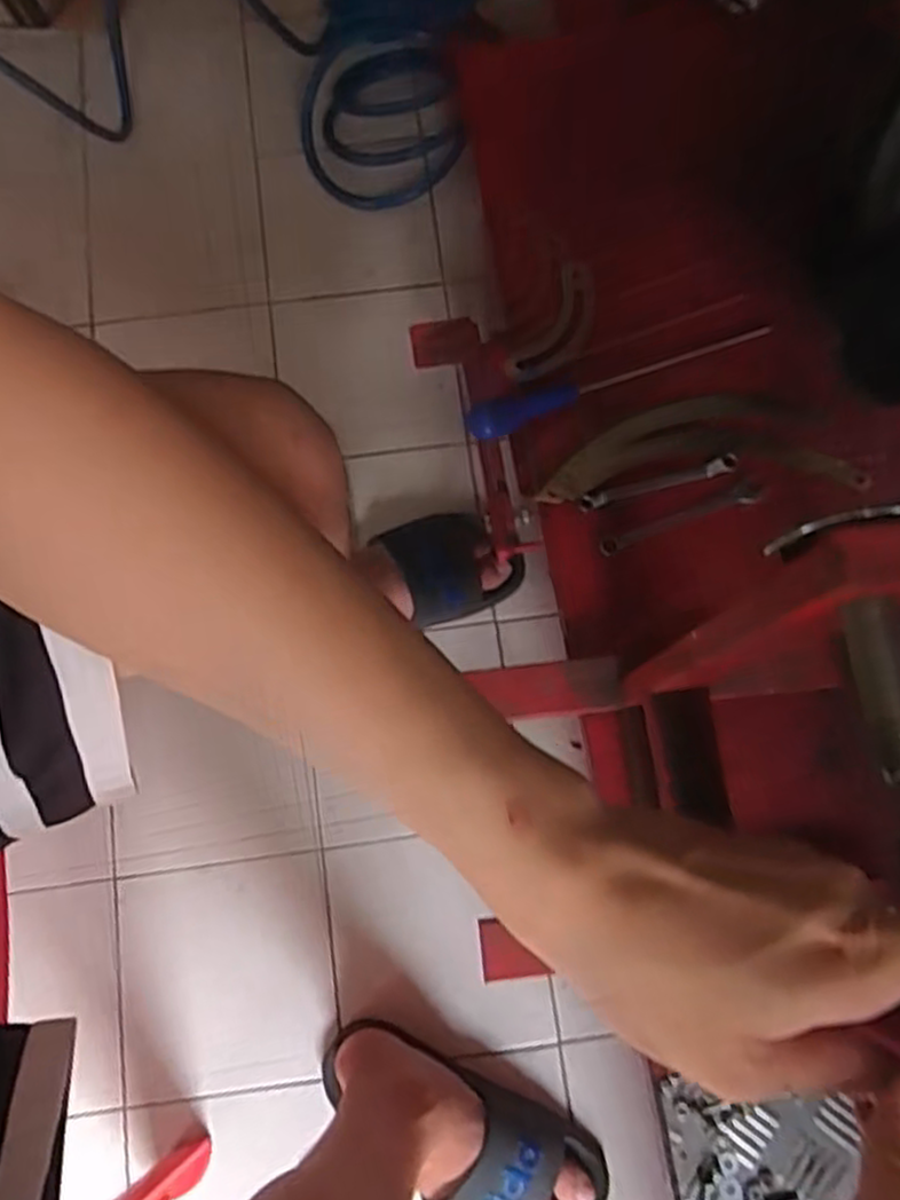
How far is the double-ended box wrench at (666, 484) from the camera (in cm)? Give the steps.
Edge pixels: (579, 505), (738, 461)
Real span parallel to the image plane: about 13.6 cm
Span in pixels = sqrt((738 - 579)^2 + (505 - 461)^2) = 165 px
Focal length: about 800 px
Distance = focal length * real span / span in pixels = 800 * 13.6 / 165 = 65.9 cm
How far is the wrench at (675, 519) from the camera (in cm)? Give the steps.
Edge pixels: (599, 547), (763, 488)
Real span parallel to the image plane: about 14.2 cm
Span in pixels = sqrt((763 - 599)^2 + (547 - 488)^2) = 174 px
Distance = focal length * real span / span in pixels = 800 * 14.2 / 174 = 65.3 cm
